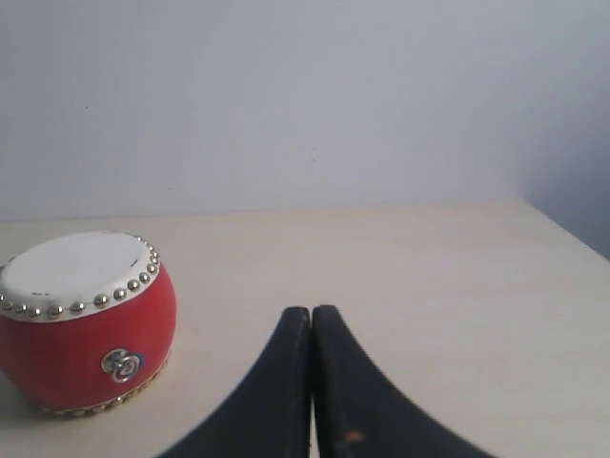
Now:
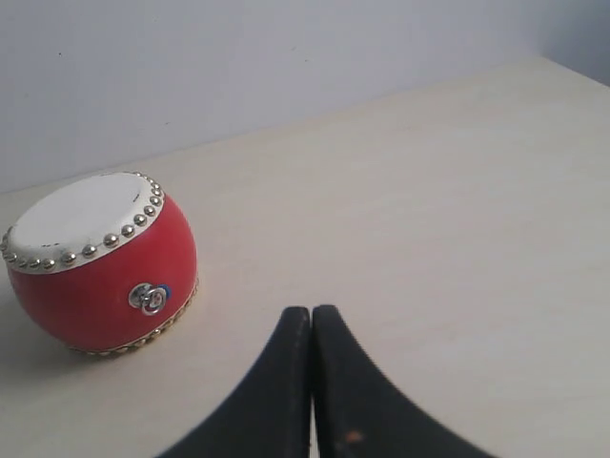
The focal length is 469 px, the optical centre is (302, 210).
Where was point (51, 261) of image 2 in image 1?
[37, 311]
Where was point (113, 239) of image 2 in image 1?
[104, 300]
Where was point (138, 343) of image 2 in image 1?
[97, 409]
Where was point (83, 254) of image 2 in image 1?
[71, 309]
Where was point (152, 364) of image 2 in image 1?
[107, 435]
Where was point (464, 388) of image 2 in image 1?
out of view
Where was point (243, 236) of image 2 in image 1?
[222, 315]
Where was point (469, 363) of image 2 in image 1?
out of view
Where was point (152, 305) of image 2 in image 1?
[122, 373]
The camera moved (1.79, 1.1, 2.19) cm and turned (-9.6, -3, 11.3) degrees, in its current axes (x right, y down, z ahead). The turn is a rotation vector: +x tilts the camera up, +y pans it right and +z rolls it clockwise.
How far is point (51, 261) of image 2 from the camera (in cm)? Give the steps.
Same point in image 1: (37, 311)
Lens distortion: small
With the camera's turn undone = (37, 311) rotated by (9.6, 3, -11.3) degrees = (91, 274)
Disparity in x = 91 - 51 = 40 px
Pixels from centre = 91 - 302 = -211 px
Depth = (focal length · move right - pixels from centre · move ahead) / disparity = (469 · 1.79 - (-211) · 2.19) / 40 = (839.51 - (-462.09)) / 40 = 1301.6 / 40 = 32.5 cm
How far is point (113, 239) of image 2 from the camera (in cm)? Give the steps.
Same point in image 1: (104, 300)
Lens distortion: small
With the camera's turn undone = (104, 300) rotated by (9.6, 3, -11.3) degrees = (149, 253)
Disparity in x = 149 - 113 = 36 px
Pixels from centre = 149 - 302 = -153 px
Depth = (focal length · move right - pixels from centre · move ahead) / disparity = (469 · 1.79 - (-153) · 2.19) / 36 = (839.51 - (-335.07)) / 36 = 1174.58 / 36 = 32.6 cm
